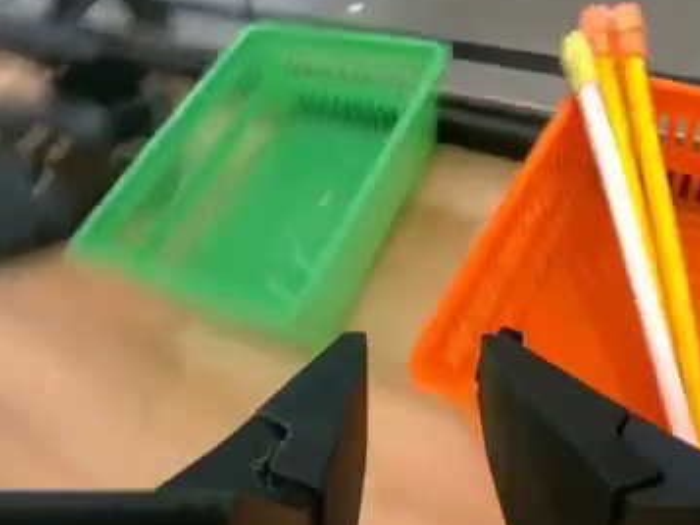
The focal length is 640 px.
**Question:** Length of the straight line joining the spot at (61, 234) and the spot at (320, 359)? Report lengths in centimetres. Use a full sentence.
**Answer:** Going straight from the spot at (61, 234) to the spot at (320, 359) covers 29.5 centimeters.

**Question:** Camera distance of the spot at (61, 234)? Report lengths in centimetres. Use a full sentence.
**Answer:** The depth at the spot at (61, 234) is 34.5 centimeters.

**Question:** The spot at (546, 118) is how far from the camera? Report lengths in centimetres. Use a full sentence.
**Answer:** The estimated depth of the spot at (546, 118) from the camera is 29.6 centimeters.

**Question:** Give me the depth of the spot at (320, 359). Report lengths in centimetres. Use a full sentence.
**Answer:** Seen from the camera, the spot at (320, 359) lies at a depth of 9.3 centimeters.

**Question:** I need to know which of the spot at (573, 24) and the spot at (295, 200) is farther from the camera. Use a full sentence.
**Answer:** Between the spot at (573, 24) and the spot at (295, 200), the greater distance from the camera belongs to the spot at (573, 24).

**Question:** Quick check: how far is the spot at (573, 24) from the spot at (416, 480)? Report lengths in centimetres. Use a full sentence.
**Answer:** In the real scene, the spot at (573, 24) and the spot at (416, 480) are separated by 160.1 centimeters, point to point.

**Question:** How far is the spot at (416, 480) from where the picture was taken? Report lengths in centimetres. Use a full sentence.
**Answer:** Along the camera's viewing axis, the spot at (416, 480) is 23.5 centimeters out.

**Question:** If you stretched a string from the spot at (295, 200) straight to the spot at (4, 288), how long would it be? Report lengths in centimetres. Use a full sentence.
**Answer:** The Euclidean distance from the spot at (295, 200) to the spot at (4, 288) measures 16.3 centimeters.

